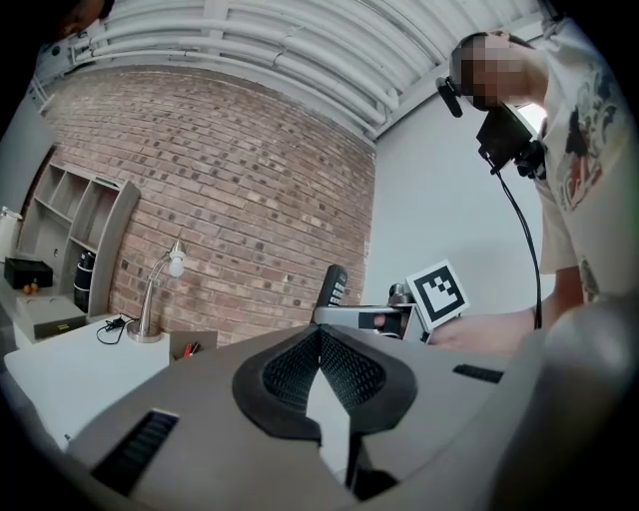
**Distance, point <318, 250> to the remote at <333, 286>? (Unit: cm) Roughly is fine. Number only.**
66

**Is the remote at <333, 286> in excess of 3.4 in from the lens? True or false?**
True.

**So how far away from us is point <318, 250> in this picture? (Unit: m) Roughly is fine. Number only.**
0.86

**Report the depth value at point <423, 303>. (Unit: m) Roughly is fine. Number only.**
0.14

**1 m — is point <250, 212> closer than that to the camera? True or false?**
True.

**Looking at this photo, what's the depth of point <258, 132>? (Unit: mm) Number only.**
761

